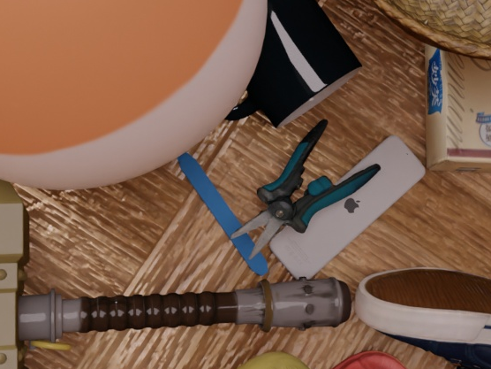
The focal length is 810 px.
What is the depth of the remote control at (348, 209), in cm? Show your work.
Opposite edges: (284, 265), (412, 152)
Physical size across the view ~ 14.3 cm
Size in the image = sqrt((412 - 284)**2 + (265 - 152)**2) = 171 px
Distance = focal length * physical size / size in the image = 810 * 14.3 / 171 = 67.7 cm
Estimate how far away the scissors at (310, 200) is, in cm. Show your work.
Opposite edges: (326, 126), (231, 235)
Physical size across the view ~ 11.5 cm
Size in the image = sqrt((326 - 231)**2 + (235 - 126)**2) = 145 px
Distance = focal length * physical size / size in the image = 810 * 11.5 / 145 = 64.2 cm
